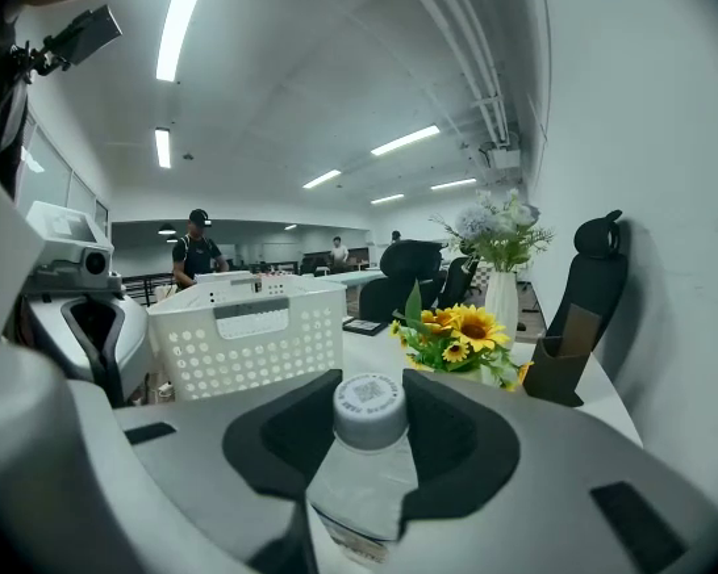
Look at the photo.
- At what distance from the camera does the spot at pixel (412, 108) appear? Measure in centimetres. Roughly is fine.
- 260 cm
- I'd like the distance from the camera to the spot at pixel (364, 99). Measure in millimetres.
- 2439 mm
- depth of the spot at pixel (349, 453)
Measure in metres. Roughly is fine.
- 0.23 m
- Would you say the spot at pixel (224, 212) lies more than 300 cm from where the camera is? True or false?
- True
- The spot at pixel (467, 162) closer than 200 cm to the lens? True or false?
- False
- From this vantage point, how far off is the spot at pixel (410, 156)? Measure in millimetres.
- 4261 mm
